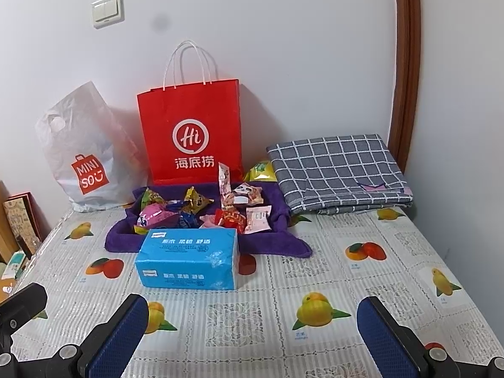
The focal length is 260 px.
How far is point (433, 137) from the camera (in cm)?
54.1
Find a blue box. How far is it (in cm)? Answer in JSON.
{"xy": [174, 258], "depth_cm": 37.0}
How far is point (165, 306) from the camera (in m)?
0.364
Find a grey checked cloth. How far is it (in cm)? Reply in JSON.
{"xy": [329, 175], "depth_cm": 61.3}
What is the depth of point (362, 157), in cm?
64.3
